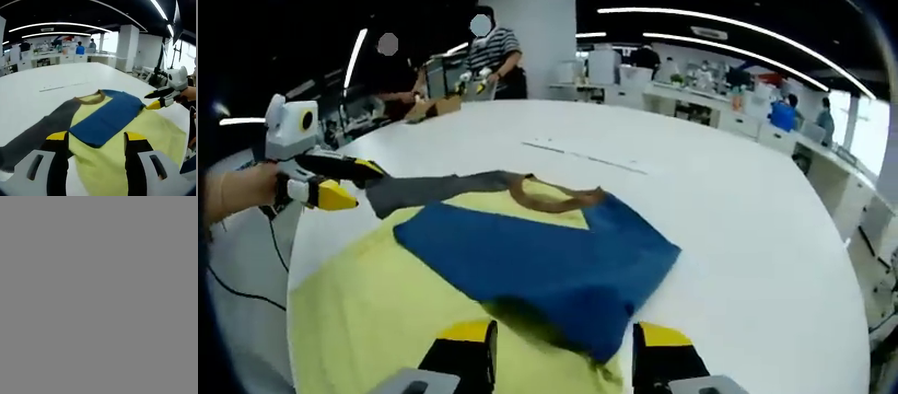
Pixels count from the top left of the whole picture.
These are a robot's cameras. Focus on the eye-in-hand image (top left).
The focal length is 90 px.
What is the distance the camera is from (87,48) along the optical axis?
10.573ft

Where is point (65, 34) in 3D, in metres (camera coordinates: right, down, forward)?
(-2.319, -4.604, 4.788)

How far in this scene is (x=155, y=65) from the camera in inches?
136.60

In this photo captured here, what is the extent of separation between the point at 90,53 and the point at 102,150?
11.230 feet

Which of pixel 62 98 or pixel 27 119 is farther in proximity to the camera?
pixel 62 98

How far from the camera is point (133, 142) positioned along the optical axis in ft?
0.266

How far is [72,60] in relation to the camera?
2.108 meters

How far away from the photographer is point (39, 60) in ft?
11.521

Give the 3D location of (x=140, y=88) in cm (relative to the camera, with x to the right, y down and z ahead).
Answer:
(27.5, -6.4, 51.6)

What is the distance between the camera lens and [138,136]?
9.1 cm

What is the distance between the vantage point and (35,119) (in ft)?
0.673

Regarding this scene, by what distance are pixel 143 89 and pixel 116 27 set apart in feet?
17.954

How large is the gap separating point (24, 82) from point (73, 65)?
553 millimetres

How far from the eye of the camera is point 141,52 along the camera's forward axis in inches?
153.14

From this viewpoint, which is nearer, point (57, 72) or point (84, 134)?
point (84, 134)

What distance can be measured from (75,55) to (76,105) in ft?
7.245

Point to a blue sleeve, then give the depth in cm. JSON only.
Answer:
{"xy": [108, 116], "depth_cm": 26.2}

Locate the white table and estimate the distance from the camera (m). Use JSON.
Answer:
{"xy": [23, 94], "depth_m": 0.302}

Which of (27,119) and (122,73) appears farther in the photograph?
(122,73)
